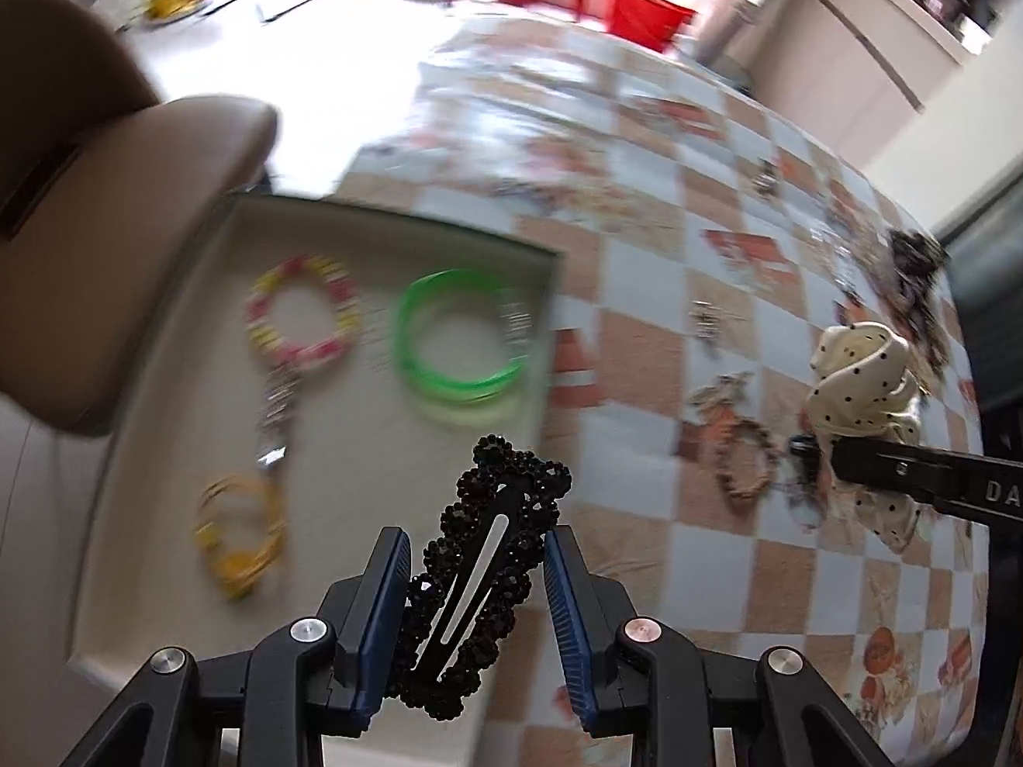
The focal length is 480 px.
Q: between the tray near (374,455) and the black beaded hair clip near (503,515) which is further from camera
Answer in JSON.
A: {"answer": "tray"}
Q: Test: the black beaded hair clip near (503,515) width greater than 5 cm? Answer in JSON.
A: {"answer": false}
